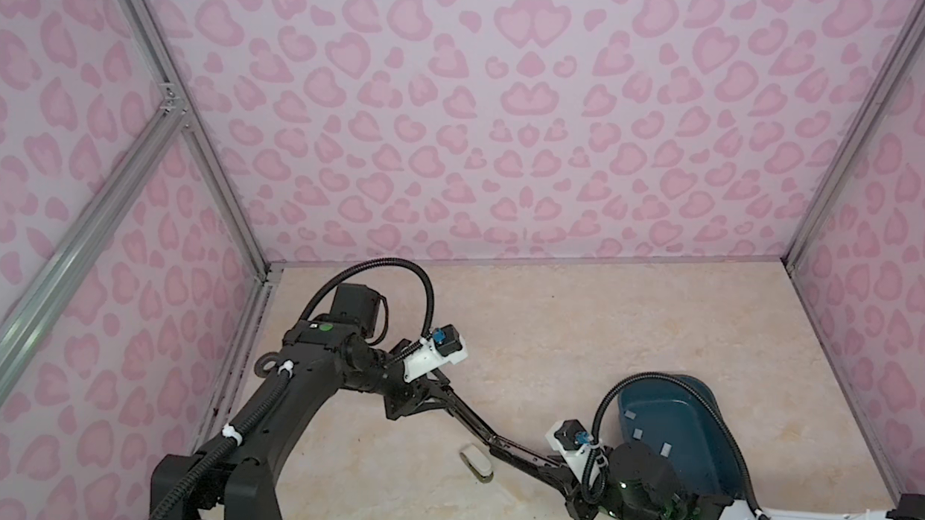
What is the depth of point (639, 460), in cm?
65.3
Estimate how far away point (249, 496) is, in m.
0.441
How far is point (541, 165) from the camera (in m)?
1.084
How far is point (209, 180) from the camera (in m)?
1.066
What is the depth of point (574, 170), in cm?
109.5
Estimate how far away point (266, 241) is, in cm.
122.2
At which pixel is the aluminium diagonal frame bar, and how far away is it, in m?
(132, 167), 0.817 m
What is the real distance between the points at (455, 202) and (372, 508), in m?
0.604
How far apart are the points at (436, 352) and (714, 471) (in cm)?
51.5
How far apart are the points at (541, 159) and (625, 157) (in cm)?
16.1
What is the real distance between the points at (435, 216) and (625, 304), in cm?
44.1
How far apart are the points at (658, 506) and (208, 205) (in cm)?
96.8
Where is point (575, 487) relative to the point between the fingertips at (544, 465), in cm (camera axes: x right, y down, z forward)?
3.4, 0.4, -8.8
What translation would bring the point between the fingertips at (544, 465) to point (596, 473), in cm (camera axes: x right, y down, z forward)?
6.4, -1.2, -8.1
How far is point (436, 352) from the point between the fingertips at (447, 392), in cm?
13.0
